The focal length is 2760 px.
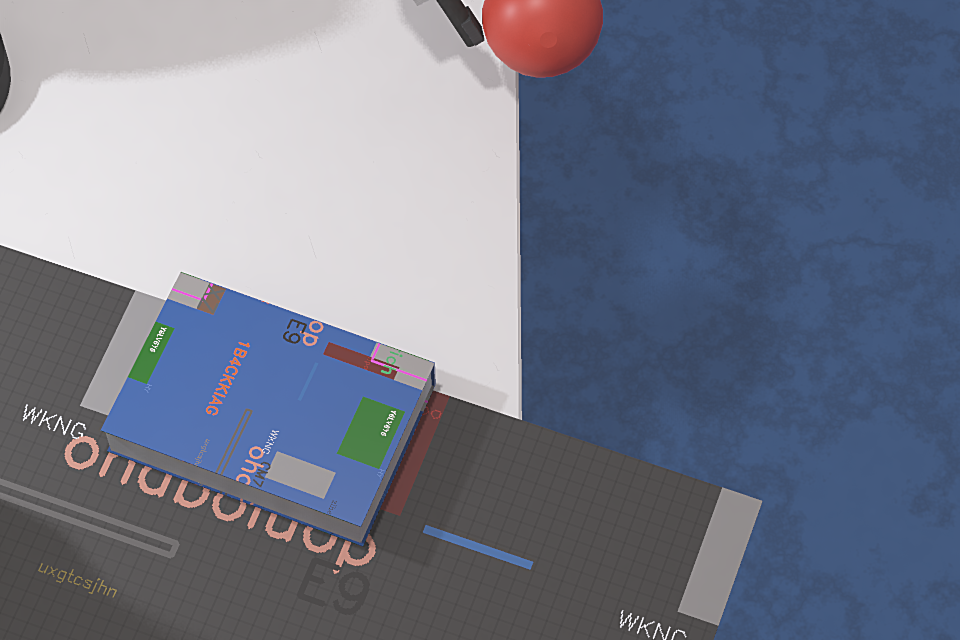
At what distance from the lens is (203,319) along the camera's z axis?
173.4cm

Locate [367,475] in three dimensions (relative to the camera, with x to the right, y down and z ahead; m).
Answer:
(-0.069, 0.095, 1.685)

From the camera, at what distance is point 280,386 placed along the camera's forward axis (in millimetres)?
1713

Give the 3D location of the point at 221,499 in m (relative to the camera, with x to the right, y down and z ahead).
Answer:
(-0.161, 0.111, 1.714)

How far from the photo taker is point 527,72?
1.76m

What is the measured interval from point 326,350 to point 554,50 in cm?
23.8

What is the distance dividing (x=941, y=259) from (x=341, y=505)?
3.765 feet

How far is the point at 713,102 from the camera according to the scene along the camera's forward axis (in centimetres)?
276.0

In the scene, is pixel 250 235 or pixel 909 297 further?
pixel 909 297

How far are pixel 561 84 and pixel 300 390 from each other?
1.11 metres

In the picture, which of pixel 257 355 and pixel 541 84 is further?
pixel 541 84

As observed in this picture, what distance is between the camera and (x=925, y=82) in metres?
2.77

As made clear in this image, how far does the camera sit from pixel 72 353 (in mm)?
1760

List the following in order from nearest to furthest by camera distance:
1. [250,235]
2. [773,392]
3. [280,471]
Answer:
[280,471], [250,235], [773,392]

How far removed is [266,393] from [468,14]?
27.8cm

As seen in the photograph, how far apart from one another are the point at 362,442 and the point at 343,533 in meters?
0.06

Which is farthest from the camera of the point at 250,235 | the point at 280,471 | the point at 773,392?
the point at 773,392

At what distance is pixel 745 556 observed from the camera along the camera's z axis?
2540 mm

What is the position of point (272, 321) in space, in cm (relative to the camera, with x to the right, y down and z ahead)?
(-13.0, 0.1, 173.3)

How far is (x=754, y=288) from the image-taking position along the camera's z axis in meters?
2.67

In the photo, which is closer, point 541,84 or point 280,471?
point 280,471

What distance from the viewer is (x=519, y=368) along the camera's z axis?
5.764 feet

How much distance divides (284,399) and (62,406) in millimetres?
147
